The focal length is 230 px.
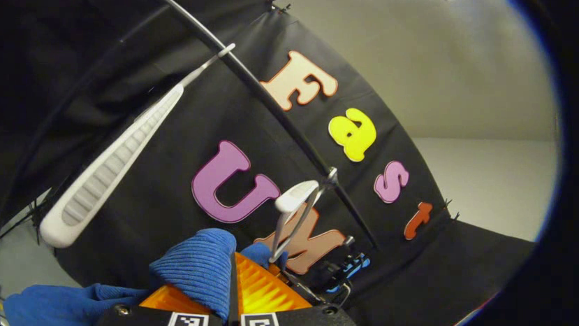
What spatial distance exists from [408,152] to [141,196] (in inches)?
48.49

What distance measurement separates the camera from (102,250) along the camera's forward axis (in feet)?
2.042

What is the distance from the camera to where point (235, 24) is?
87.9cm

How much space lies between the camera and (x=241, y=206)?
0.774m

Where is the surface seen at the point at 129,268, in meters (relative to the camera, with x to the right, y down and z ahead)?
(-0.614, 0.524, 0.655)

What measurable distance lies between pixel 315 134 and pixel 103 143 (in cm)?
90.0

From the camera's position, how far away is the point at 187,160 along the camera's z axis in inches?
29.58

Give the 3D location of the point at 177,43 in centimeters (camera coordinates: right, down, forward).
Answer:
(-39.2, -51.4, 64.8)

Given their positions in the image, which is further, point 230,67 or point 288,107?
point 288,107

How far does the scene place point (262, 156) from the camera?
32.46 inches

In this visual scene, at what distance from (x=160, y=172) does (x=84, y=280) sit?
789 millimetres

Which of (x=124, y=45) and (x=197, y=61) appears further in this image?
(x=197, y=61)

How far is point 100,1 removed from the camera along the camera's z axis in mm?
225

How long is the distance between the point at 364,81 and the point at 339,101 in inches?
9.74

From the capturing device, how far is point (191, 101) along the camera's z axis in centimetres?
79.4

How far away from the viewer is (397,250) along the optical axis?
966 mm

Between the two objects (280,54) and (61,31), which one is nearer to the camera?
(61,31)

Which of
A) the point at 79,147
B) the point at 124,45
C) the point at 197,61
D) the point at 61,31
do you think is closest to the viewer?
the point at 61,31

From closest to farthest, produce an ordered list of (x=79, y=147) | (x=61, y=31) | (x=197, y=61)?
(x=61, y=31) < (x=79, y=147) < (x=197, y=61)

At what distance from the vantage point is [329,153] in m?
0.906

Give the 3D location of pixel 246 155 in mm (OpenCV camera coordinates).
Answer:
(-158, -30, 809)

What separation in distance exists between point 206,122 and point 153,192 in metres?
0.368

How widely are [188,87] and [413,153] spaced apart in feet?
3.729
